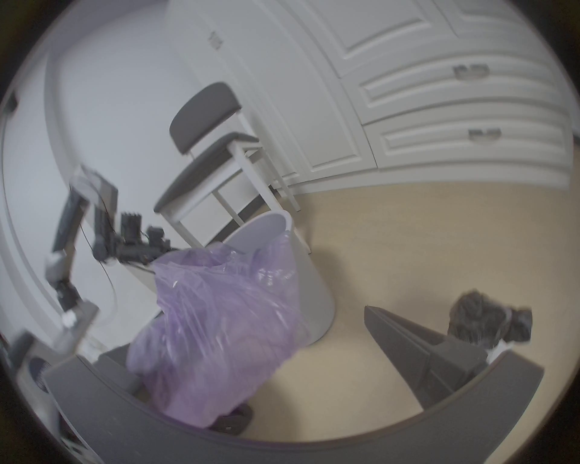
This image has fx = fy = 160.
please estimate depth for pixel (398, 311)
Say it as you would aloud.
Twenty-five centimetres.

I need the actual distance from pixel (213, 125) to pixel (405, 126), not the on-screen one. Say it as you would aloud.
Seventy-six centimetres.

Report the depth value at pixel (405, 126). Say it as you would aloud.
Thirty-seven centimetres.

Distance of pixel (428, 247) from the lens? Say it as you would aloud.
Thirty centimetres.

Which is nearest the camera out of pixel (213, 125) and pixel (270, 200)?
Pixel (270, 200).

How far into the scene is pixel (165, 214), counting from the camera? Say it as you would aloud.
Forty-five centimetres.

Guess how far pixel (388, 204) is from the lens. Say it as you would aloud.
Fifty centimetres.

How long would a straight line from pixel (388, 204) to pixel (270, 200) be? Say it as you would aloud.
Forty-one centimetres.

